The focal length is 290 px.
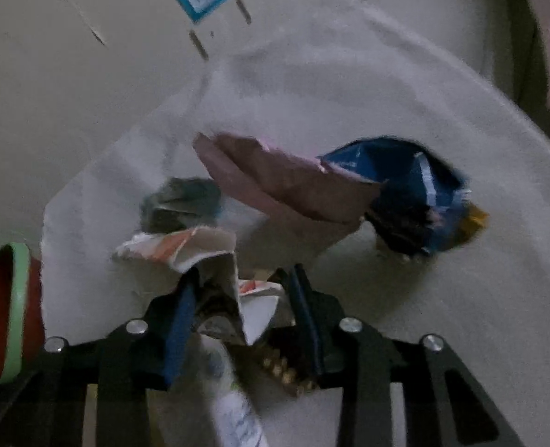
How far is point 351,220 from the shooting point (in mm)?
146

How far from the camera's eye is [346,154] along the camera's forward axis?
0.484 ft

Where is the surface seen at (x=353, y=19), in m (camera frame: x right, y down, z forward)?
(0.102, -0.238, 0.268)

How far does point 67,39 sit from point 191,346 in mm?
542

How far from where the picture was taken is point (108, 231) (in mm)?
263

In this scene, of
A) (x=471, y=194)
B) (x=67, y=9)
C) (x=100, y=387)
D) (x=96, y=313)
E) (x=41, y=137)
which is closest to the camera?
(x=100, y=387)

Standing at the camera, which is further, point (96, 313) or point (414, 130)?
point (96, 313)

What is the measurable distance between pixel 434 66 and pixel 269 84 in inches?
6.70

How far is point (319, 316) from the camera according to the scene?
0.289 feet

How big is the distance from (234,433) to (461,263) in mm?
168

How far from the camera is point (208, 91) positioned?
29.2 cm

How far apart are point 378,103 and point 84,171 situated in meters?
0.369

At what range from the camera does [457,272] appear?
15.3 cm

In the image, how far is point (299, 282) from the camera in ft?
0.352

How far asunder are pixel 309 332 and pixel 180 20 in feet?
2.157

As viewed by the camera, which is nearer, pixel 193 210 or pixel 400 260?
pixel 400 260

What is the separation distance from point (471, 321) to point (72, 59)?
25.39 inches

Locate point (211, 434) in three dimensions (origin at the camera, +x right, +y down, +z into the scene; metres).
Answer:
(-0.028, 0.110, 0.114)

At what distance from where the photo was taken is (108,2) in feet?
1.129

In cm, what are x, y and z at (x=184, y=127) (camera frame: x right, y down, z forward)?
(-9.6, -10.2, 28.2)

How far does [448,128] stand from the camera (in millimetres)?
188

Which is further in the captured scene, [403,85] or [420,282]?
[403,85]

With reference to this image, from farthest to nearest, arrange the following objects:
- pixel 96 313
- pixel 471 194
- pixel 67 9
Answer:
pixel 67 9 > pixel 96 313 > pixel 471 194
